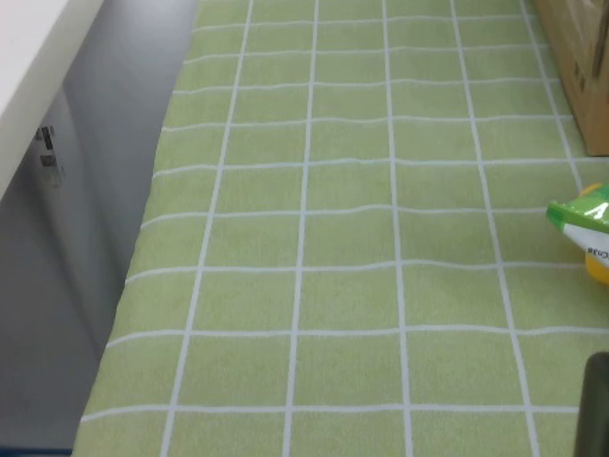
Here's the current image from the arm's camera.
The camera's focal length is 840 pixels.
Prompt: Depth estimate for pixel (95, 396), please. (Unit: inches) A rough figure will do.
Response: About 14 inches from the camera.

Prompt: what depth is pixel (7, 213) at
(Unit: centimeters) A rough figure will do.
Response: It's about 74 centimeters away.

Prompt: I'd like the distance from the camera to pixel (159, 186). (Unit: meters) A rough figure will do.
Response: I'd estimate 0.46 meters.

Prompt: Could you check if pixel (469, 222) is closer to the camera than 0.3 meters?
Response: nope

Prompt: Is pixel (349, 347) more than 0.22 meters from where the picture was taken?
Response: yep

